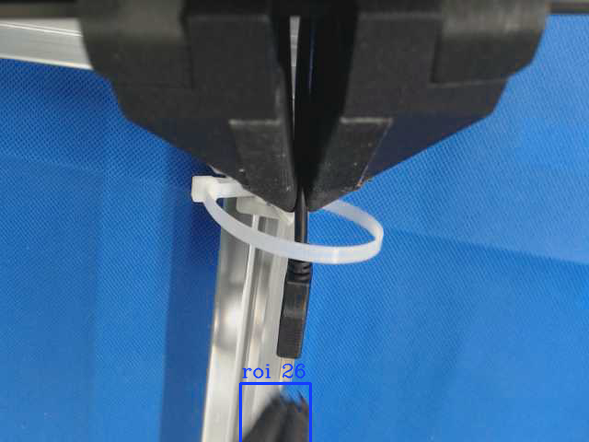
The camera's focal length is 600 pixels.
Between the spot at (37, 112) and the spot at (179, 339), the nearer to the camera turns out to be the spot at (37, 112).
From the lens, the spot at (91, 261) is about 24.4 centimetres away.
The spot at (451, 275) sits 24.4 centimetres from the camera.
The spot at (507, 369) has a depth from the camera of 26.0 centimetres.
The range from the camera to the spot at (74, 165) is 22.8 centimetres.
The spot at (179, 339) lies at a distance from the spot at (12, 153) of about 10.0 centimetres.
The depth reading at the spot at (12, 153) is 22.7 centimetres.
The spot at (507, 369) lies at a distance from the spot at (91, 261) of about 18.3 centimetres.
